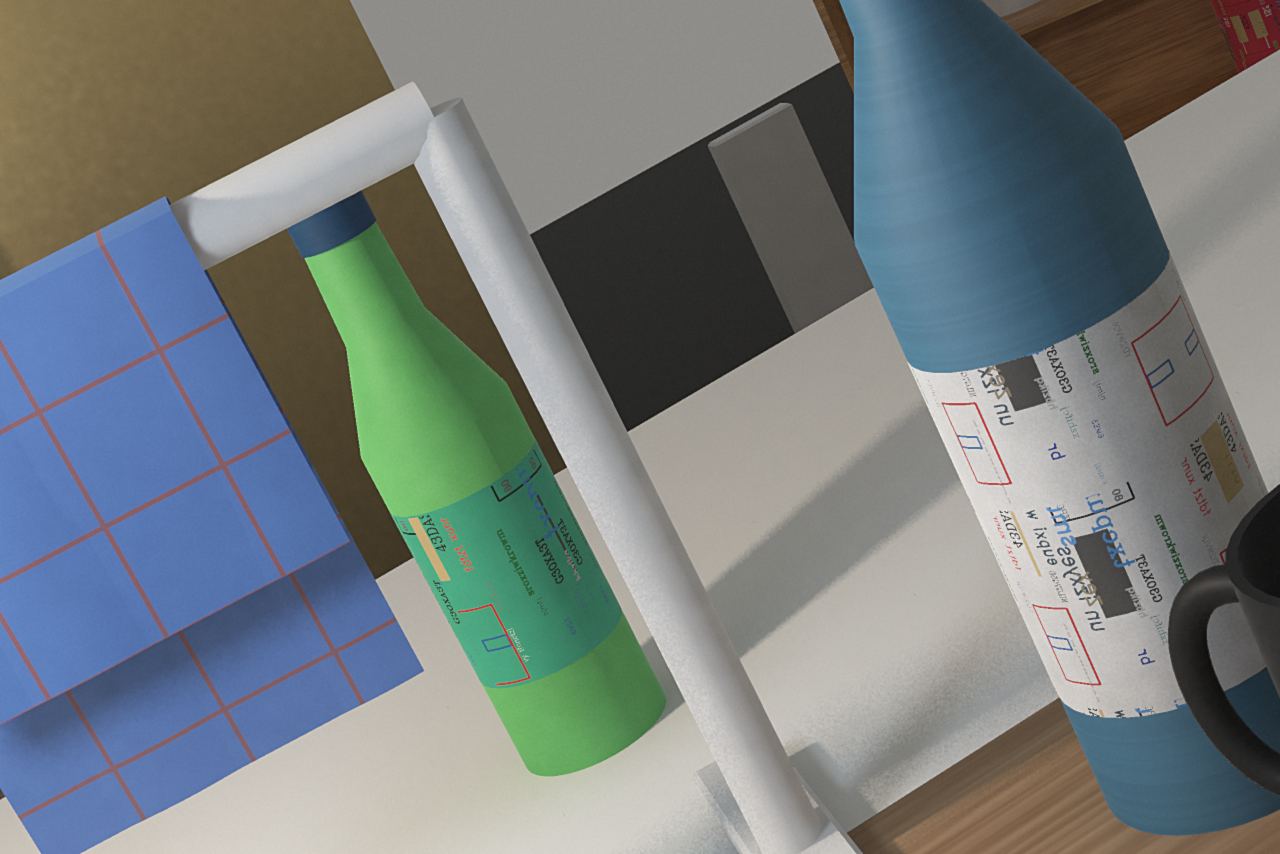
The 3D distance between the bottle at (480, 510) and pixel (581, 627) comes to 6.0 cm.
The estimated distance from pixel (737, 659) to pixel (188, 193) is 153.0 cm.
The depth of the bottle at (480, 510) is 85.7 cm.
The camera's distance to pixel (535, 495) is greater than its distance to pixel (329, 544) by 19.7 cm.
Pixel (737, 659) has a depth from the camera of 71.7 cm.
The distance between the camera and pixel (188, 193) comes out to 215.7 cm.
Between pixel (581, 627) and pixel (164, 62), the one closer to the camera is pixel (581, 627).
